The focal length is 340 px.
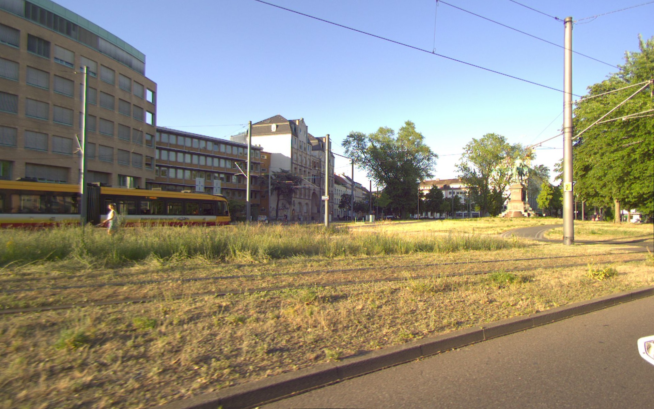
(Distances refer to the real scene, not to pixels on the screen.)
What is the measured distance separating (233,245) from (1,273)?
4.73 m

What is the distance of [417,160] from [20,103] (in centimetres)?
6763

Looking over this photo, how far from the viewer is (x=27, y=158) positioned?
3789 centimetres

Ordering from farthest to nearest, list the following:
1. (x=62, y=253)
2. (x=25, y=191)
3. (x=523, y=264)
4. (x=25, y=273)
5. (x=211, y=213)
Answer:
(x=211, y=213) → (x=25, y=191) → (x=523, y=264) → (x=62, y=253) → (x=25, y=273)

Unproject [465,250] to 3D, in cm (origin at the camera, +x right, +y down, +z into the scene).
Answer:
(508, 154, 1256)

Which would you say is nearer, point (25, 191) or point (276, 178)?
point (25, 191)

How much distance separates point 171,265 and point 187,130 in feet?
210

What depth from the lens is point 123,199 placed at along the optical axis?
91.2 ft

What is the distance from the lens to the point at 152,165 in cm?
5571

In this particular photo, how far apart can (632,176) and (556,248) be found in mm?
26577

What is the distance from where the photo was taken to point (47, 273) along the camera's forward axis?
269 inches

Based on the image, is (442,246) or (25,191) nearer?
(442,246)

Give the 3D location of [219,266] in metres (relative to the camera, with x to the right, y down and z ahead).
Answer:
(-2.66, 1.37, 8.09)

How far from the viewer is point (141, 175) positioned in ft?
174

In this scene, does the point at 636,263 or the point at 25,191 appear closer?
the point at 636,263

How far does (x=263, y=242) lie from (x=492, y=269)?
6.23 meters

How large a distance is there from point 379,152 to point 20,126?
59686 mm

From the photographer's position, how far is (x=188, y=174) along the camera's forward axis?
65719 mm

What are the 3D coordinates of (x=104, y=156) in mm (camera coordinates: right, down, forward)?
(-31148, -6731, 46395)

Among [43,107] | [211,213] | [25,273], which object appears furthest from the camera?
[43,107]

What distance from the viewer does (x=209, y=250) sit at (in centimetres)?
927

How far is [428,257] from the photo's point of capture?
10.5 meters

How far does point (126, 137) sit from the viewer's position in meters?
50.1
